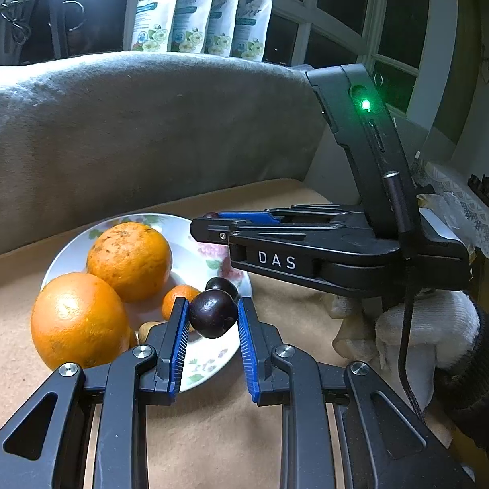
<question>With respect to the floral white plate at <195, 255>, where is the dark plum in depth from the camera: closer or farther?</question>
<answer>Closer.</answer>
<question>width of the dark plum more than 10 millimetres? (Y/N)</question>
<answer>Y.</answer>
